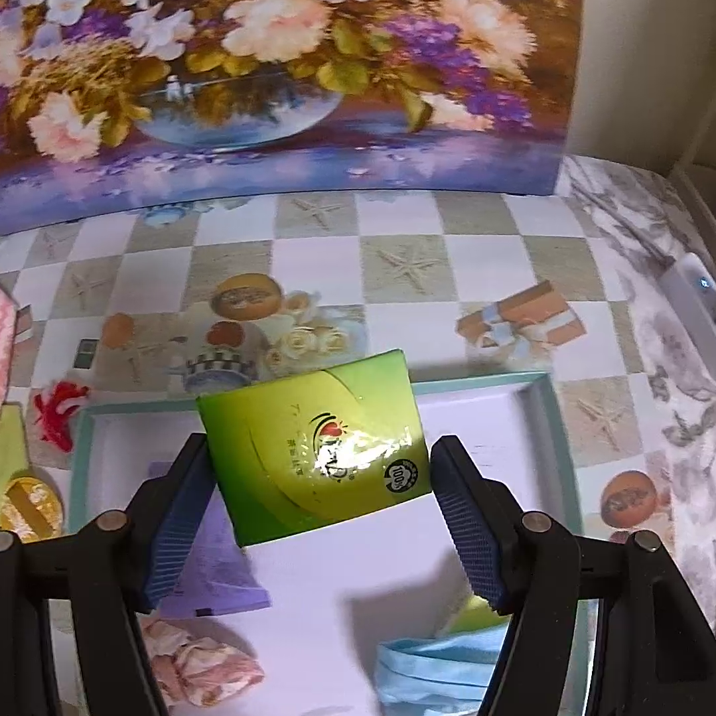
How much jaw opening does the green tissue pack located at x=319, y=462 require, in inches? roughly 2.3 in
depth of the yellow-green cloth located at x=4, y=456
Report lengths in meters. That's 0.231 m.
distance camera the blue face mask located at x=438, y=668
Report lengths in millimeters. Depth: 135 mm.
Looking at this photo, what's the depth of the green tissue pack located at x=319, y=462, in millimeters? The camera is 106 mm from the green tissue pack located at x=319, y=462.
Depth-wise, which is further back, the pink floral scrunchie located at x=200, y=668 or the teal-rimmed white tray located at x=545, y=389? That would be the teal-rimmed white tray.
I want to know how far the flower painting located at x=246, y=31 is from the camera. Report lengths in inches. Its depth is about 9.2 in.
